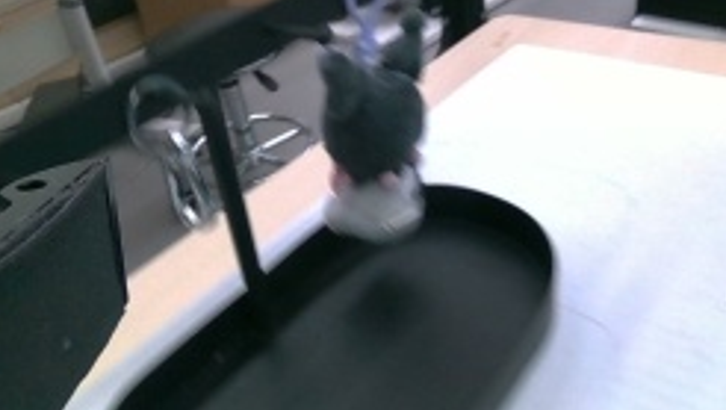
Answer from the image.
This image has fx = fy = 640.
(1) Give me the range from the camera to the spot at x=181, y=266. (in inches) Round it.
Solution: About 19 in from the camera.
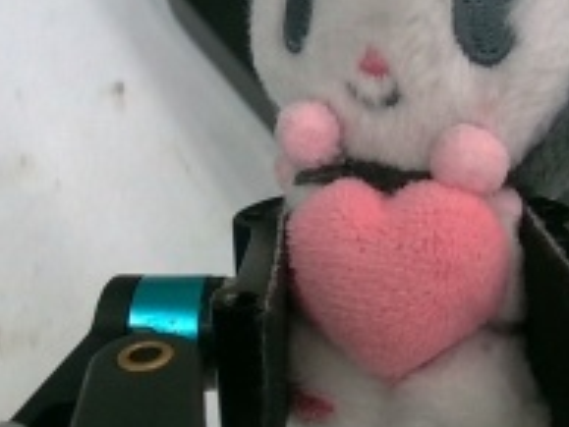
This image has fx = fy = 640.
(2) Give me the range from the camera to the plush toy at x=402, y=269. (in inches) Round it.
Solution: About 3 in from the camera.
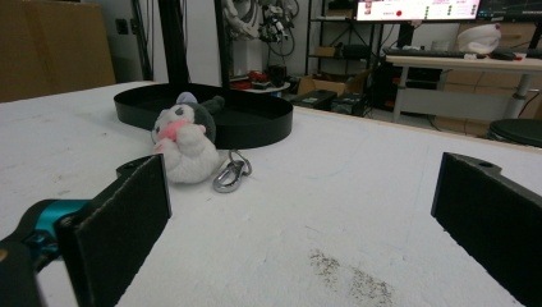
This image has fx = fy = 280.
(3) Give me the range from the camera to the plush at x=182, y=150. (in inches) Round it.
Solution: About 9 in from the camera.
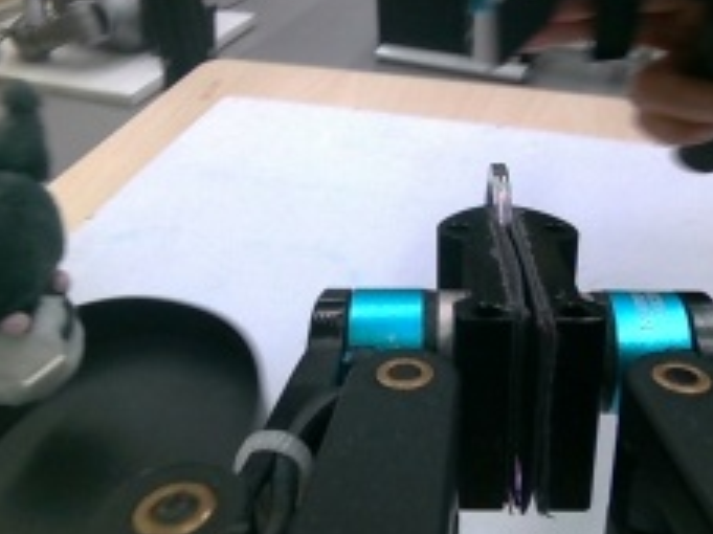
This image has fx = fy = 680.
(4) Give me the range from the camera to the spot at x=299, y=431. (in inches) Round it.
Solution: About 3 in from the camera.
